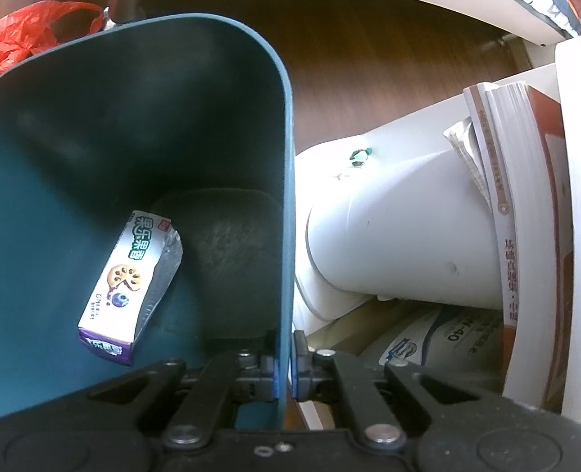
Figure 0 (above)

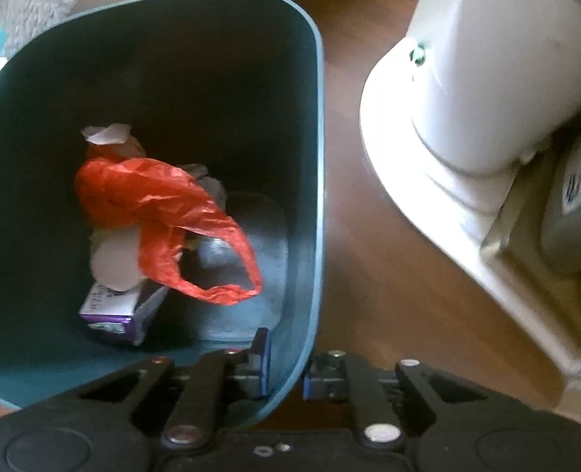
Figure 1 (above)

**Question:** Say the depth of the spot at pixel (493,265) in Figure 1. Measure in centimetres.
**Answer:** ~36.0 cm

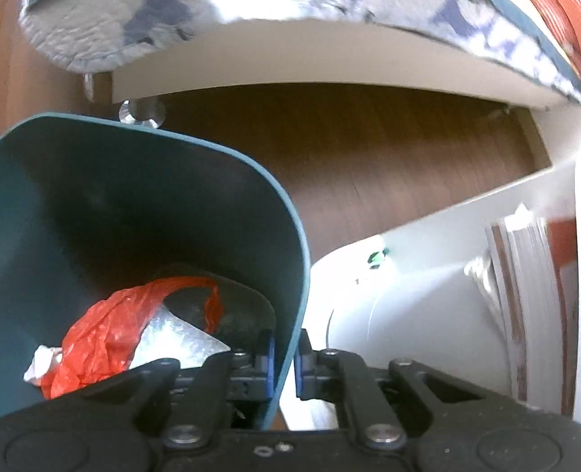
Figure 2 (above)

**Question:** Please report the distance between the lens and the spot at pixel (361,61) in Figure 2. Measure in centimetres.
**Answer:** ~35.3 cm

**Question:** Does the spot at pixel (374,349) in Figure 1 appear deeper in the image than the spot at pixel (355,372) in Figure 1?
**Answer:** Yes

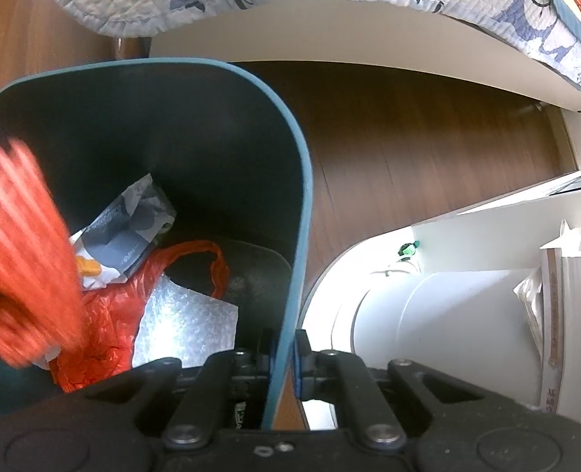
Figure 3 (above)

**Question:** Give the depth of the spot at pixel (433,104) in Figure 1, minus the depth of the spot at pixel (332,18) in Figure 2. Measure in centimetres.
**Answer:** 8.2 cm

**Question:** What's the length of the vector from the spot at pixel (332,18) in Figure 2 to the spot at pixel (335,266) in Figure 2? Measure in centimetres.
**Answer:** ~34.9 cm

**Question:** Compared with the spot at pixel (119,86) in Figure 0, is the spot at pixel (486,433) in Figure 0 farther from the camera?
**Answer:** No

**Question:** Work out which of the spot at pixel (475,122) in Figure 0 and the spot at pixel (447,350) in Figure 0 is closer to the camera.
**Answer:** The spot at pixel (475,122) in Figure 0

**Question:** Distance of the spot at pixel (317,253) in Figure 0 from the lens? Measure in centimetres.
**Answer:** ~40.8 cm

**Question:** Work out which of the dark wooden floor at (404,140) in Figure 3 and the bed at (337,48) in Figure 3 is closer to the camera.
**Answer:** The bed

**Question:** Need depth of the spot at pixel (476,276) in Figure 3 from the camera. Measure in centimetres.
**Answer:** ~29.4 cm

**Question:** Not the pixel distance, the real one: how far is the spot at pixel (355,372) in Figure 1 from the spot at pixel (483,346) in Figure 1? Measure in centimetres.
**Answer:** ~37.0 cm

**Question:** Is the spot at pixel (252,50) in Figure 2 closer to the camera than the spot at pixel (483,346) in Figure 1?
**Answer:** Yes

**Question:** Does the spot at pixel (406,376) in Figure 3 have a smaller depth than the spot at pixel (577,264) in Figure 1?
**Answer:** Yes

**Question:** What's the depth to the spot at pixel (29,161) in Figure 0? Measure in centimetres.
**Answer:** ~16.1 cm

